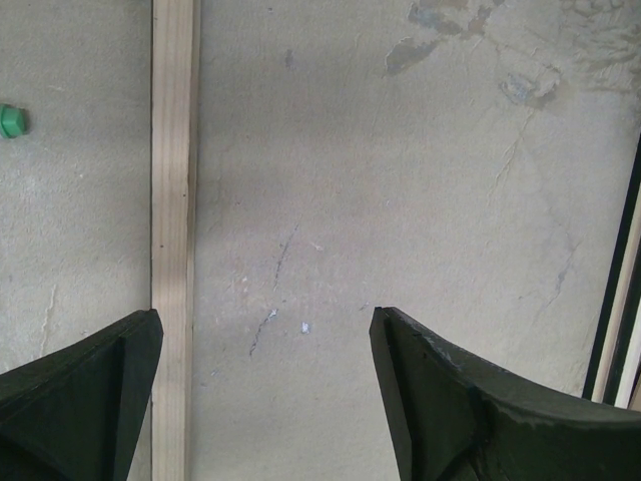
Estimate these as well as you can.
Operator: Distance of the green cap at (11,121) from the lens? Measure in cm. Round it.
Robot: Approximately 15cm.
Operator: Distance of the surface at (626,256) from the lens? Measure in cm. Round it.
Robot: Approximately 32cm.
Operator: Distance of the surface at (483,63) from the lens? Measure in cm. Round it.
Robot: Approximately 24cm.
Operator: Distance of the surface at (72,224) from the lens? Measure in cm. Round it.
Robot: Approximately 18cm.
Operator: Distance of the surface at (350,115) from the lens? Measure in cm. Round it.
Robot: Approximately 22cm.
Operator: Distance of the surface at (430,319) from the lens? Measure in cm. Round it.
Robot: Approximately 27cm.
